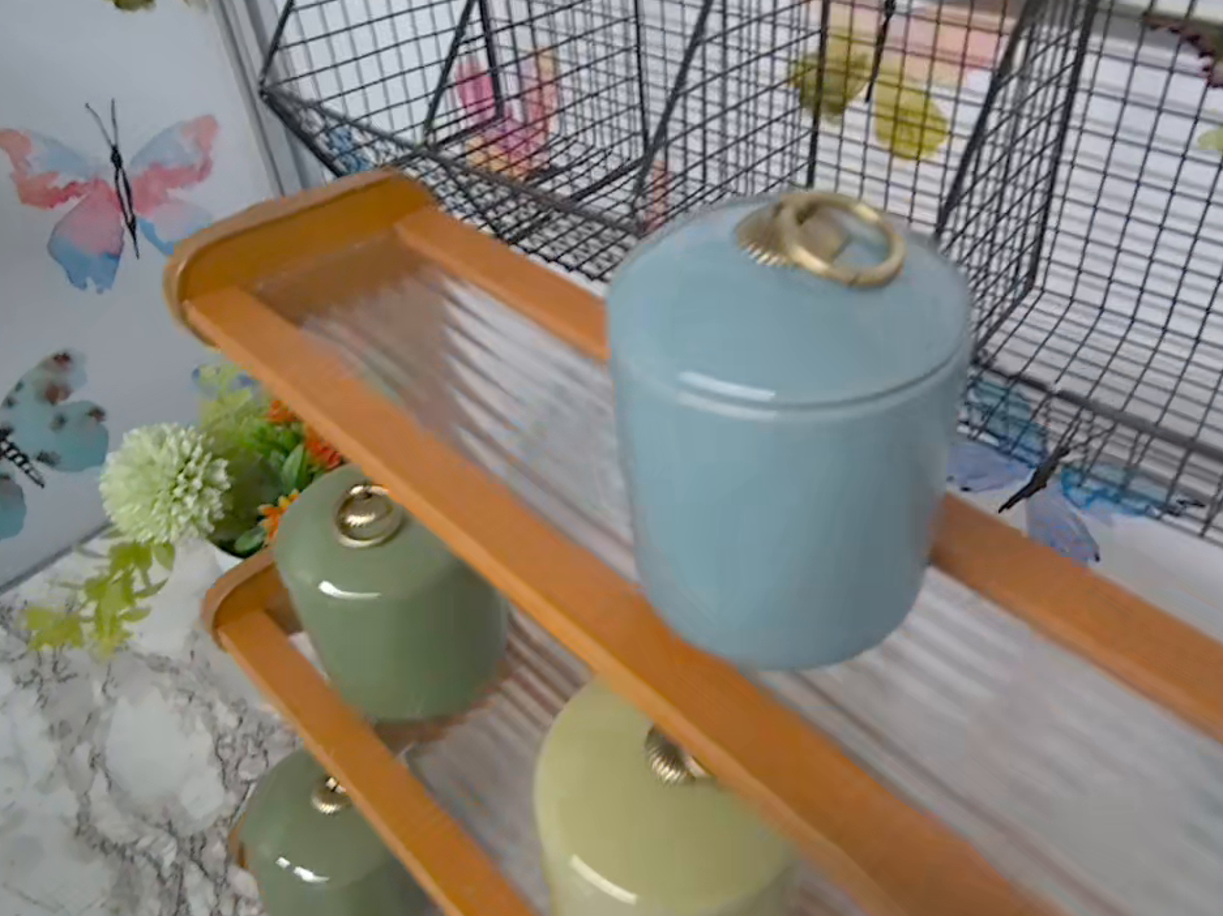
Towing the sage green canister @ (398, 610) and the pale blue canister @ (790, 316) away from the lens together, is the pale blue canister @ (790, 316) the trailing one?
yes
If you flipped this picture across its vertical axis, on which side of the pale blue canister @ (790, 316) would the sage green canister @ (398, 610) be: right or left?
right
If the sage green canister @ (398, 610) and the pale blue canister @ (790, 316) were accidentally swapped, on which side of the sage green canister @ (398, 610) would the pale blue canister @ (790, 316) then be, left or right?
left
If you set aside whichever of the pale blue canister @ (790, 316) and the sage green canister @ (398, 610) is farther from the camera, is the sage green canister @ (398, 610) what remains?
no
